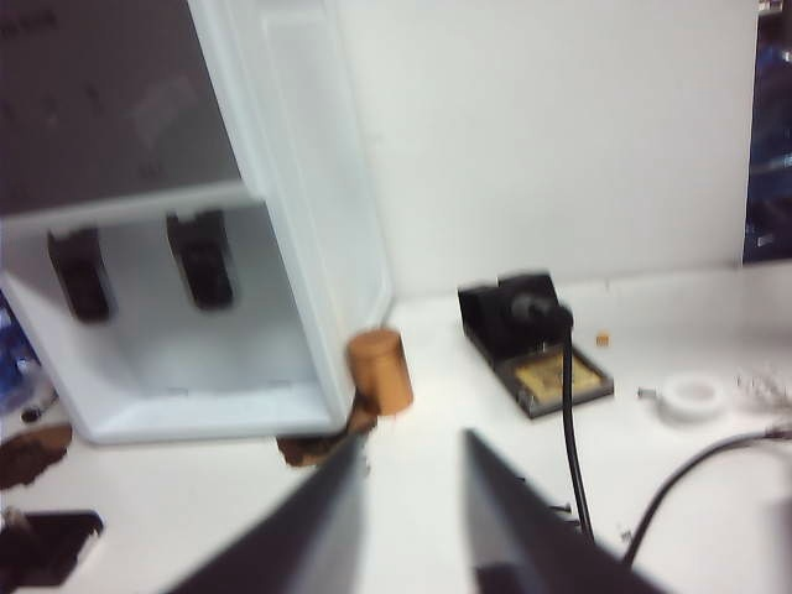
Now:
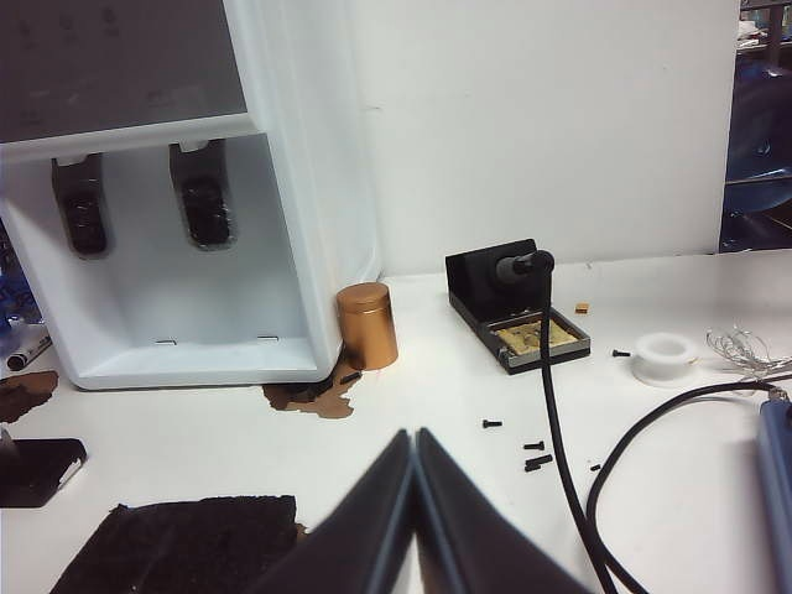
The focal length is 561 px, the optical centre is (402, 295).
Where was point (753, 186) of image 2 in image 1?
[773, 175]
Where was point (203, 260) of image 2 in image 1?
[207, 318]
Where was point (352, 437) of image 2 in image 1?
[373, 500]
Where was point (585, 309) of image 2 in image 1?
[606, 338]
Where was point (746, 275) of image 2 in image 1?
[774, 292]
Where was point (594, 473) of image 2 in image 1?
[624, 541]
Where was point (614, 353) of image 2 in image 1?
[639, 391]
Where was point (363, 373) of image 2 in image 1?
[378, 419]
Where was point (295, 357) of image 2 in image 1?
[307, 407]
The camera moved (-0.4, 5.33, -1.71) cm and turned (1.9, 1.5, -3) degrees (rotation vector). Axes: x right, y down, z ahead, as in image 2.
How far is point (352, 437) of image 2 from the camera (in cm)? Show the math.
Same point in image 1: (373, 500)
Lens distortion: small
With the camera's turn undone = (373, 500) rotated by (-1.9, -1.5, 3) degrees = (346, 520)
Shift in y = 520 - 437 = 83 px
Pixels from centre = 520 - 295 = 225 px
Depth = (focal length × move down - pixels from centre × move ahead) / shift = (561 × 5.33 - 225 × (-1.71)) / 83 = (2990.13 - (-384.75)) / 83 = 3374.88 / 83 = 40.7 cm
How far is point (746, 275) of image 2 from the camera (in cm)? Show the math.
Same point in image 1: (774, 292)
Lens distortion: small
With the camera's turn undone = (774, 292) rotated by (-1.9, -1.5, 3) degrees = (753, 329)
Shift in y = 329 - 275 = 54 px
Pixels from centre = 329 - 295 = 34 px
Depth = (focal length × move down - pixels from centre × move ahead) / shift = (561 × 5.33 - 34 × (-1.71)) / 54 = (2990.13 - (-58.14)) / 54 = 3048.27 / 54 = 56.4 cm
